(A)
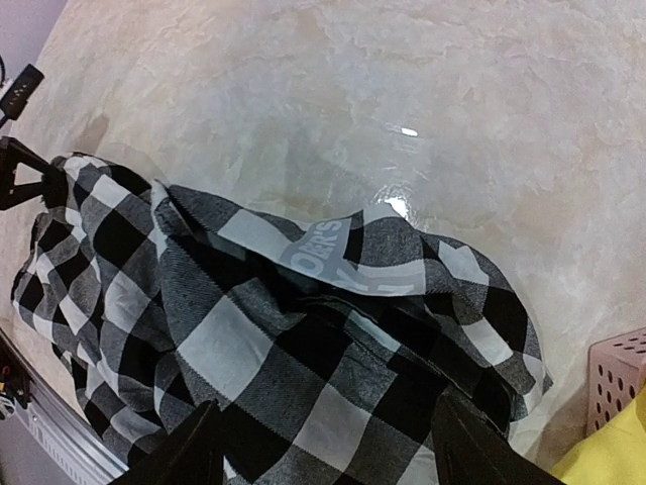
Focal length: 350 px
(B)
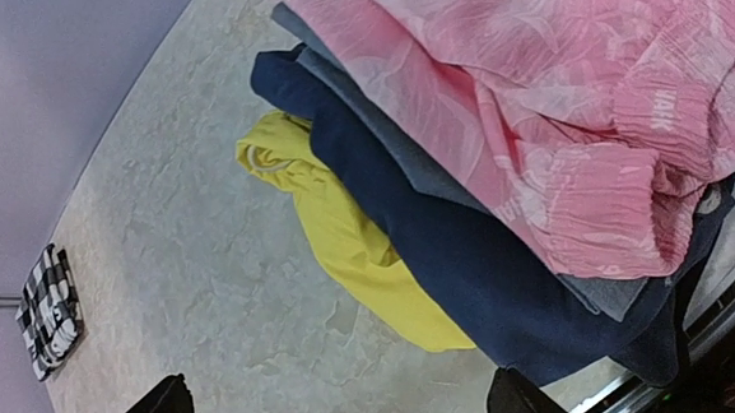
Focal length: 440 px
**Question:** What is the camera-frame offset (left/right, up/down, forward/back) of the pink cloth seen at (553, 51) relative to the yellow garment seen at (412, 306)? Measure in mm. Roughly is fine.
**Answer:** right: 50 mm; up: 140 mm; back: 95 mm

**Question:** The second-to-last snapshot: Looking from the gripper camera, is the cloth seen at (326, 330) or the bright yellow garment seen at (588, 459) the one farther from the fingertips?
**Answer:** the bright yellow garment

